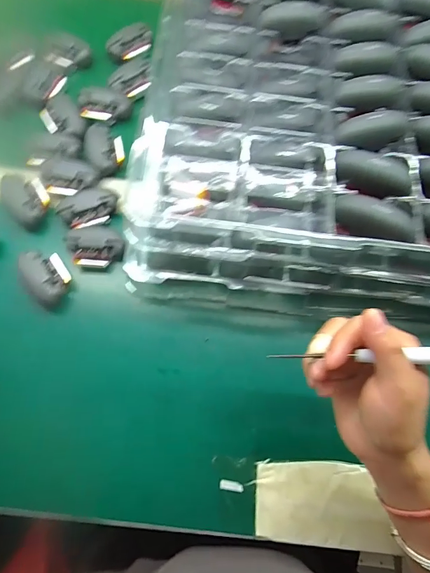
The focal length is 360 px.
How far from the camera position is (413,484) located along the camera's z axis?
0.240 metres

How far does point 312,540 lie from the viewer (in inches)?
12.25

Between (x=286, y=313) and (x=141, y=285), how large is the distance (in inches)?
6.06

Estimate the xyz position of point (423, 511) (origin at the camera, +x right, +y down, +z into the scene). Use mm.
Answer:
(142, 154, 246)

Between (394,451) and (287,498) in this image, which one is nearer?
(394,451)

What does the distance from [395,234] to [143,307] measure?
24.4 cm

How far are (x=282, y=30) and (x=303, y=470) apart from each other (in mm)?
416

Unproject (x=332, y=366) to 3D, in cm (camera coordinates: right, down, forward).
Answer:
(7.7, 5.2, 23.4)

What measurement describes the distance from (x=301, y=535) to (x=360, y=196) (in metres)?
0.293

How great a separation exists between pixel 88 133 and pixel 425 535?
0.487 metres

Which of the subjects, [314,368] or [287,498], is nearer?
[314,368]

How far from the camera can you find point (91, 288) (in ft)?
1.256

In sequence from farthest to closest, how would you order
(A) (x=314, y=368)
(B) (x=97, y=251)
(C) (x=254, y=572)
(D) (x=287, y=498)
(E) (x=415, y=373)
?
1. (B) (x=97, y=251)
2. (D) (x=287, y=498)
3. (C) (x=254, y=572)
4. (A) (x=314, y=368)
5. (E) (x=415, y=373)

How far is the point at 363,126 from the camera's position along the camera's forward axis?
12.01 inches

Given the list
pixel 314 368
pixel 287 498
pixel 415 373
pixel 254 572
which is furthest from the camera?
pixel 287 498

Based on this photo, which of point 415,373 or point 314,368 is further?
point 314,368

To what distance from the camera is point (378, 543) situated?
0.310 meters

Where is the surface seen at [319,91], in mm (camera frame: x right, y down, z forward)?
(101, -189, 350)

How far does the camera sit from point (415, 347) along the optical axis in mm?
246

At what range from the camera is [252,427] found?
344 millimetres

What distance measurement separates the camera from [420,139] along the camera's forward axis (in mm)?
314

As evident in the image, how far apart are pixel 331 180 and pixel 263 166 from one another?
2.63 inches

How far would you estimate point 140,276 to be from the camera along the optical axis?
0.352 metres
